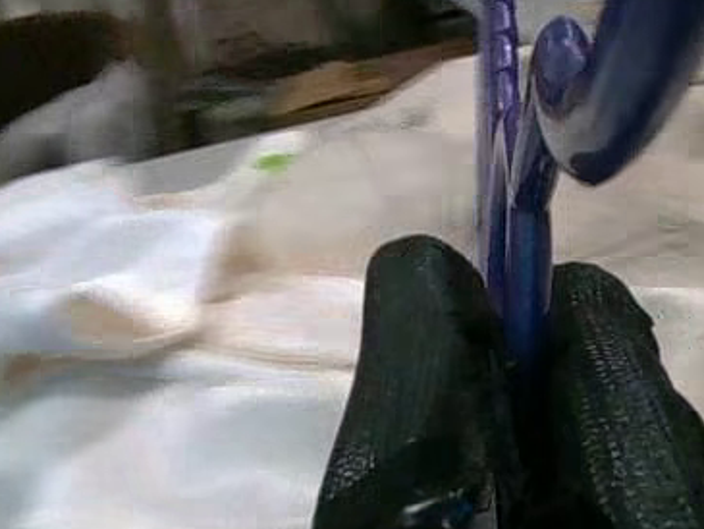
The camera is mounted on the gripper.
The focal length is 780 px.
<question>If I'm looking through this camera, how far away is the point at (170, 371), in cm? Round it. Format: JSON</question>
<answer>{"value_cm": 20}</answer>
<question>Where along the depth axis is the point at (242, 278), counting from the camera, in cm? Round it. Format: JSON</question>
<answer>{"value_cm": 25}</answer>
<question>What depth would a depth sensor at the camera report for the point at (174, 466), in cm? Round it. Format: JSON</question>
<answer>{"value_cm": 18}</answer>
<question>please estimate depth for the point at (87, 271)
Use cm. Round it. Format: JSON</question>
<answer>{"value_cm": 23}</answer>
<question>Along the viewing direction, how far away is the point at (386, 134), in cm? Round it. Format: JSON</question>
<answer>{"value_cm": 37}</answer>
